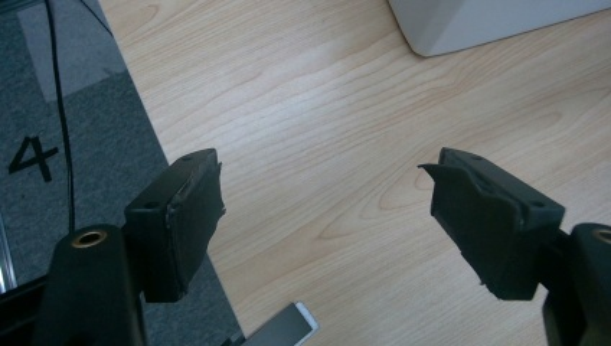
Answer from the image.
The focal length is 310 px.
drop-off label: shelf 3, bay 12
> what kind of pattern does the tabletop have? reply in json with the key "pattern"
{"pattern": "wood grain"}
> Depth reading at the spot at x=489, y=25? Tell me briefly.
Maybe 0.214 m.
> From where this photo was taken, how far away is the spot at x=539, y=28? Tell me briefly.
About 0.246 m from the camera.
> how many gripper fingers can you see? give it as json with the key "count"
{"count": 2}
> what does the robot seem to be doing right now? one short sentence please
it's holding its open gripper over the table, with nothing between the fingers.
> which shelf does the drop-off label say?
shelf 3
